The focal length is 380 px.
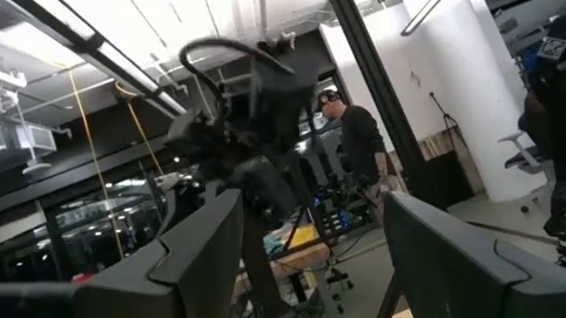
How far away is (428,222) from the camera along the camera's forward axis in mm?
83

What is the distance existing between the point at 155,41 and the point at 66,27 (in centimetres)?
224.6

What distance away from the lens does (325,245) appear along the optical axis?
2.034 m

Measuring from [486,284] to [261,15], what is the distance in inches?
191.67

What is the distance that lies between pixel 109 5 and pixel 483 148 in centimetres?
420.2

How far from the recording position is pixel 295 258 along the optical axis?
1.989m

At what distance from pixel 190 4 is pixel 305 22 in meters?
1.856

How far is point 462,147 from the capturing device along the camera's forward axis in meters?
4.842

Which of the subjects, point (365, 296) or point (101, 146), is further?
point (101, 146)

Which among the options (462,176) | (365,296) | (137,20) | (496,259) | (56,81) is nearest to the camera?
(496,259)

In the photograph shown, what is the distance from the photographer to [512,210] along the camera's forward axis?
4.069m

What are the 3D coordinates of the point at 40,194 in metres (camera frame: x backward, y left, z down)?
(-4.971, 3.178, 0.459)

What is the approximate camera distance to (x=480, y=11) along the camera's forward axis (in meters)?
4.316

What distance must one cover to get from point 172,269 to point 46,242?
5791 millimetres

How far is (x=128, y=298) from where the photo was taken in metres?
0.044

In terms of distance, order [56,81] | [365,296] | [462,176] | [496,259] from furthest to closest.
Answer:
[462,176] → [56,81] → [365,296] → [496,259]

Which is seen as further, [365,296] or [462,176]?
[462,176]

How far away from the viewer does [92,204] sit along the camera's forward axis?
4.984m

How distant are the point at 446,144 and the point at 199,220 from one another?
5252 mm

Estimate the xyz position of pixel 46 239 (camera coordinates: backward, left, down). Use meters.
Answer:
(-4.897, 3.041, 1.039)

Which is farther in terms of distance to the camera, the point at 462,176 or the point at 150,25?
the point at 462,176

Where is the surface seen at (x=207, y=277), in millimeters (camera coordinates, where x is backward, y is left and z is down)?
(-72, 14, 22)

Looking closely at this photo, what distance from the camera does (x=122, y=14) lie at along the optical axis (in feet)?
11.697
